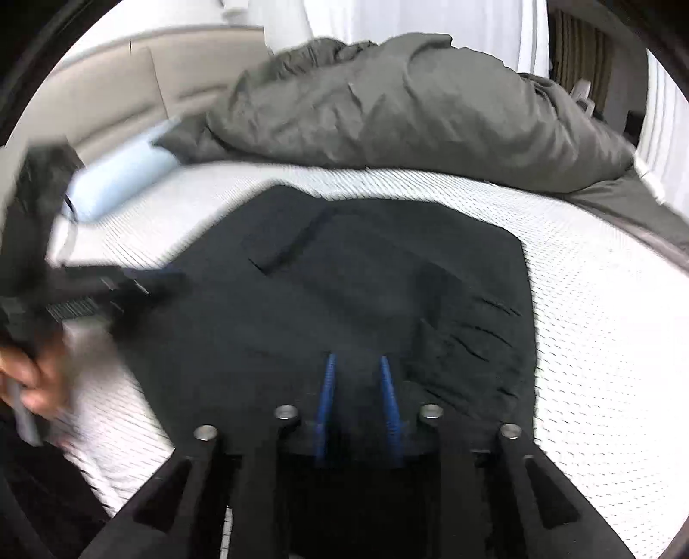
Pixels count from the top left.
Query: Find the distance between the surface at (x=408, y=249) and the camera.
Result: 8.7 inches
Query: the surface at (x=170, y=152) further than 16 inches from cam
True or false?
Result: true
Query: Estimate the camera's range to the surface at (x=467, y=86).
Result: 13.3 inches
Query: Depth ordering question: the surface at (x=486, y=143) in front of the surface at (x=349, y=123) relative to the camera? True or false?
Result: true
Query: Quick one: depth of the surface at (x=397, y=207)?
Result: 10.3 inches
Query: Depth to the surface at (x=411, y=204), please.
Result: 10.4 inches
